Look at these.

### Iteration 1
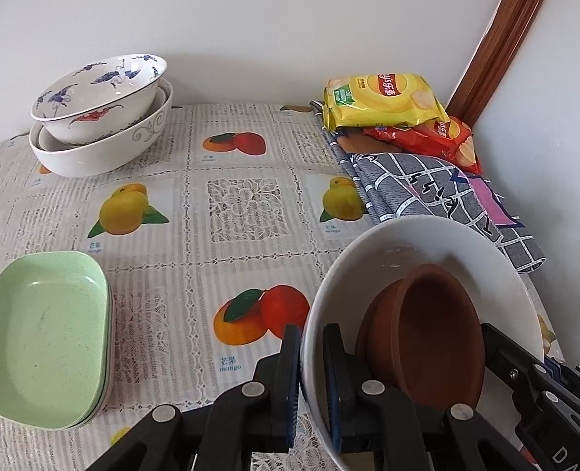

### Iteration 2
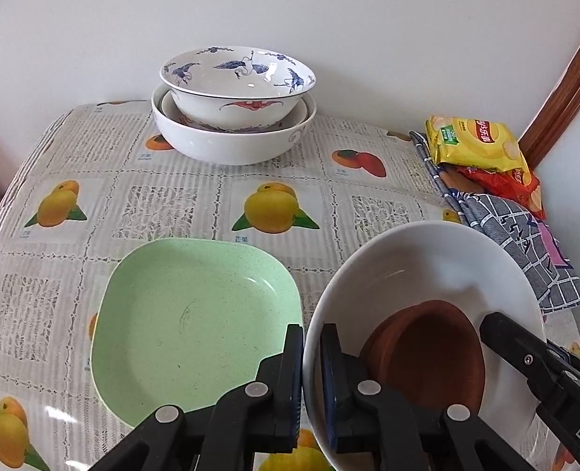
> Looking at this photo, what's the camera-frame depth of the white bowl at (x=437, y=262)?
Somewhere near 12.8 cm.
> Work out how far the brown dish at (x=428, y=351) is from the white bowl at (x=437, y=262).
About 4.4 cm apart.
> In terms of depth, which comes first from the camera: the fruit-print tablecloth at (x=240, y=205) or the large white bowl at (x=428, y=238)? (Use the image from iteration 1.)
The closer one is the large white bowl.
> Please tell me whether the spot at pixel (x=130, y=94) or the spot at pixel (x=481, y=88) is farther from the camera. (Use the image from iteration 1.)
The more distant is the spot at pixel (x=481, y=88).
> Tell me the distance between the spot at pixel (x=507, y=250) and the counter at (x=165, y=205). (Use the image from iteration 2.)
I get 39.6 cm.
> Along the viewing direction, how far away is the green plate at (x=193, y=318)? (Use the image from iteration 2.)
Somewhere near 20.2 cm.
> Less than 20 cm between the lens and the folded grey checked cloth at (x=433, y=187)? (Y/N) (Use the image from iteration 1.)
N
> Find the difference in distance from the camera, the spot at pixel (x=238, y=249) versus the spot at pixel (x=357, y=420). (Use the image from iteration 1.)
About 20.4 cm.
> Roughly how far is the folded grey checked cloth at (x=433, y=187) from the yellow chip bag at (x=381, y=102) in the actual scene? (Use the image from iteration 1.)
About 14.6 cm.
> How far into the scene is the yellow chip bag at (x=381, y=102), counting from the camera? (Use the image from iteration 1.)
Estimated at 37.2 cm.
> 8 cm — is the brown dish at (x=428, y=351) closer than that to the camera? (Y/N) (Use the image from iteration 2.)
N
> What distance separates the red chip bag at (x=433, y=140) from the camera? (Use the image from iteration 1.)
Roughly 39.6 cm from the viewpoint.
